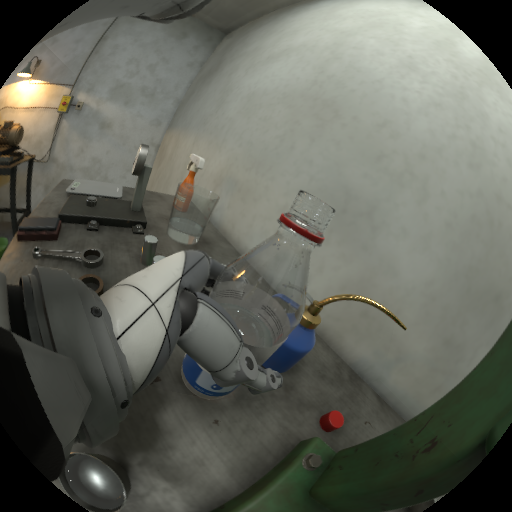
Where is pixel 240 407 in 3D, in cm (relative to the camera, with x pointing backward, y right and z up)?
(-18.1, -2.0, -19.6)

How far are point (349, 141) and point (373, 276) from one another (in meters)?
0.323

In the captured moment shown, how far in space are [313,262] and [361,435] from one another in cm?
39.1

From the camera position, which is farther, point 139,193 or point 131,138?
point 131,138

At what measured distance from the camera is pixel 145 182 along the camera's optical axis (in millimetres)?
410

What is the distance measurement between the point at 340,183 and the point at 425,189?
19.9cm

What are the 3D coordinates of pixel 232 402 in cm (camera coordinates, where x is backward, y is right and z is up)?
(-18.4, -3.0, -18.9)

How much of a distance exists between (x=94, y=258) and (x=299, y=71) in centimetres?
85.7

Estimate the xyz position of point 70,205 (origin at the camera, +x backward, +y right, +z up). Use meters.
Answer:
(-0.289, -0.480, 0.131)

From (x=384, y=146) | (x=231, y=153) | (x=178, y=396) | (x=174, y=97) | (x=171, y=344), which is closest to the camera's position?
(x=171, y=344)

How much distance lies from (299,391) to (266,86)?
38.38 inches

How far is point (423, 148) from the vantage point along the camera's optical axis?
0.226 metres

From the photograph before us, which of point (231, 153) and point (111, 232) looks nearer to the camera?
point (111, 232)

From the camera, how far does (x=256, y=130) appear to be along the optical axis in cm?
56.6

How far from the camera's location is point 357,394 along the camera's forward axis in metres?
0.259

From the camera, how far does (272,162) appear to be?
0.514 m

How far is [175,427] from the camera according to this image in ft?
0.406

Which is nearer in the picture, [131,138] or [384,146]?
[384,146]

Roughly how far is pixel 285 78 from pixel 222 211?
1.996ft

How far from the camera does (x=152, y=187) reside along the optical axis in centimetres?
151.9

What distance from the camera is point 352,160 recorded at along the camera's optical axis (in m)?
0.349

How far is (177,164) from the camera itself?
1.075 metres

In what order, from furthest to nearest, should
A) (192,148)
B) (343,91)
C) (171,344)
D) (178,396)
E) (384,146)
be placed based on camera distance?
(192,148)
(343,91)
(384,146)
(178,396)
(171,344)
